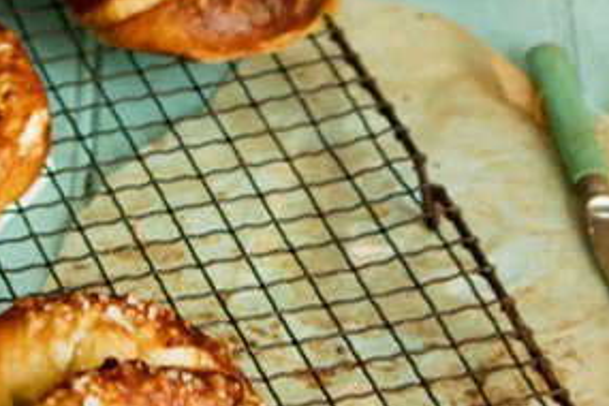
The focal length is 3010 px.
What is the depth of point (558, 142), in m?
0.982
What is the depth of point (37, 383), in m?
0.845
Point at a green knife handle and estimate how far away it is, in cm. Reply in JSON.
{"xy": [567, 112], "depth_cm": 98.5}
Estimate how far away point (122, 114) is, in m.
1.004
